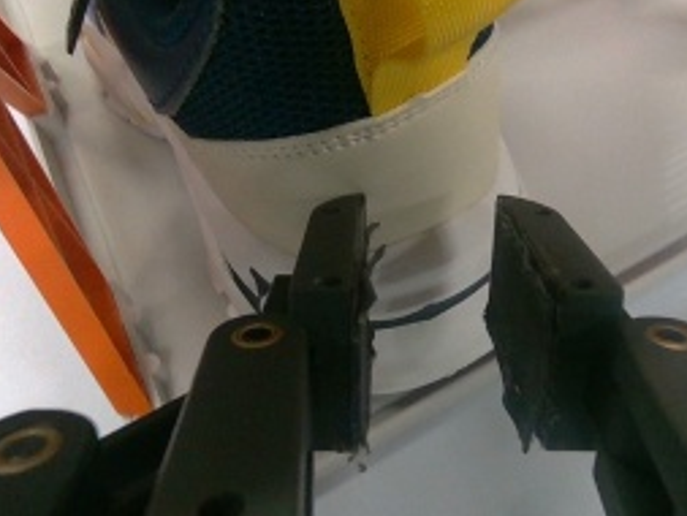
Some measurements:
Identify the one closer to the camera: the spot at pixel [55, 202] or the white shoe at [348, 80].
Should be the white shoe at [348, 80].
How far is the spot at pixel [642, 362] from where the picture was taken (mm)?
Around 66 mm.
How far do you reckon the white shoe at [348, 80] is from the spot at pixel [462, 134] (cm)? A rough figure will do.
approx 2 cm
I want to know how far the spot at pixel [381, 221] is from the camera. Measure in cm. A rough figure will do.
Its depth is about 10 cm.
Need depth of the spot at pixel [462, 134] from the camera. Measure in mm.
The camera is 96 mm from the spot at pixel [462, 134].
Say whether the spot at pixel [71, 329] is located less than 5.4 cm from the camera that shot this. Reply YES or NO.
NO
